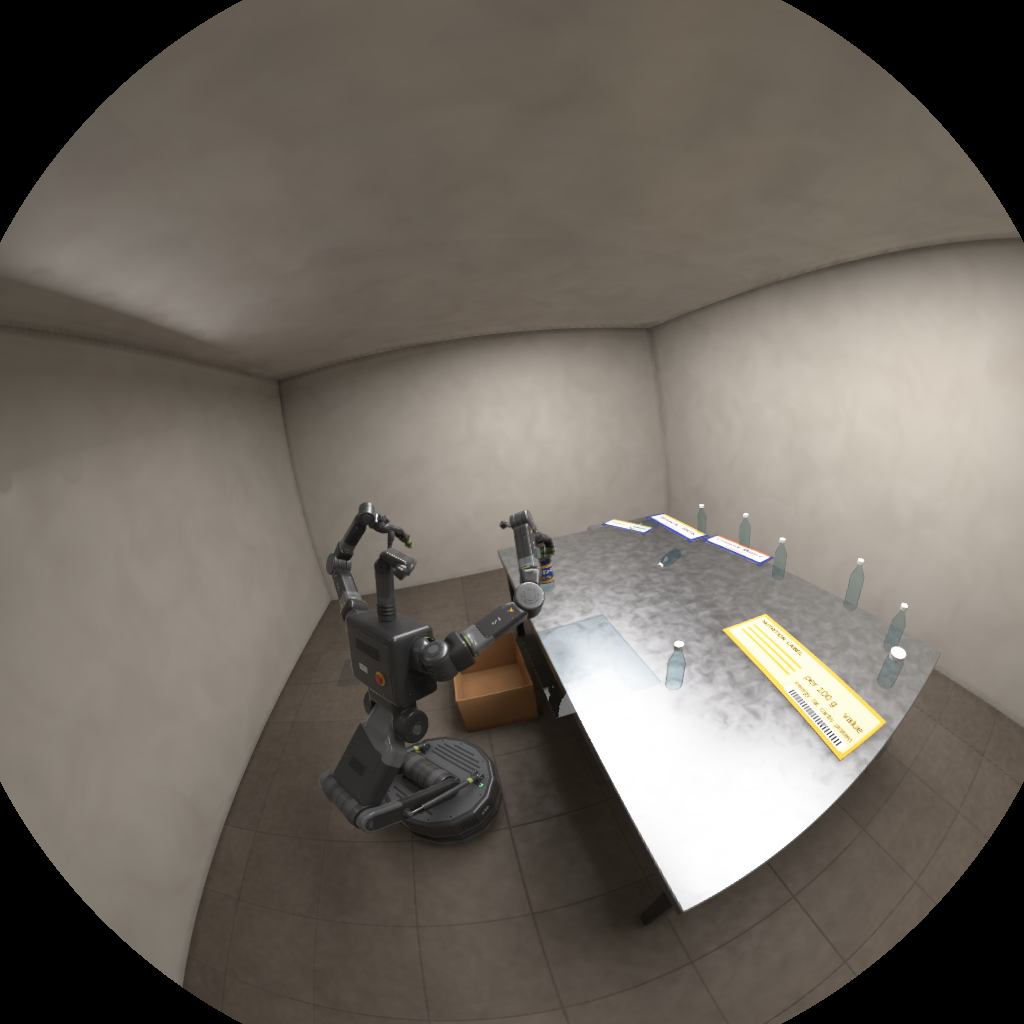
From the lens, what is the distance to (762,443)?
2.444 metres

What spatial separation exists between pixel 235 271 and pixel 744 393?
3.642 meters

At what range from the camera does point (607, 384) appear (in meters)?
3.675

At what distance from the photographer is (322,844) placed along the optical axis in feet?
3.037

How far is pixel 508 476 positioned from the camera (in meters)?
3.702

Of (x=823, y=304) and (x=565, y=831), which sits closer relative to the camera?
(x=565, y=831)

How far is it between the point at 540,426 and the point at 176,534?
11.080 ft

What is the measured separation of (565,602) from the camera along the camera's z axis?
164.1cm

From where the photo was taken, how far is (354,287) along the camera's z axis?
61.13 inches

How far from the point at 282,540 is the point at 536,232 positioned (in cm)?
314.1

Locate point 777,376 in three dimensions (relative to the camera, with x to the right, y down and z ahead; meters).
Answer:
(2.129, -1.086, 2.081)

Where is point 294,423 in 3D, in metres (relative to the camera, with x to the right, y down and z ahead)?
(-2.299, -0.936, 3.114)

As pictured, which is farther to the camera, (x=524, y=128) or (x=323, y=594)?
(x=323, y=594)

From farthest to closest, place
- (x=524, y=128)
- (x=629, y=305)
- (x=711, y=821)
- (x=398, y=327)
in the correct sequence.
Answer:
1. (x=629, y=305)
2. (x=398, y=327)
3. (x=524, y=128)
4. (x=711, y=821)

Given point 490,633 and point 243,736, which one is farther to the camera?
point 243,736

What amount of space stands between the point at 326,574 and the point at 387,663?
10.415ft

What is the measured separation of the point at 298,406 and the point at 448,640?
3320 millimetres

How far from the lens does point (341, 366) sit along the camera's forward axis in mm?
3089

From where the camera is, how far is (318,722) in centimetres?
177.7

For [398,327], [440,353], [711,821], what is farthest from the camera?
[440,353]

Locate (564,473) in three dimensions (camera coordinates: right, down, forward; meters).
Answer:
(0.581, -0.426, 3.816)

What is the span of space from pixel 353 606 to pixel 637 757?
1.083 m

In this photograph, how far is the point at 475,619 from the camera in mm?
2932
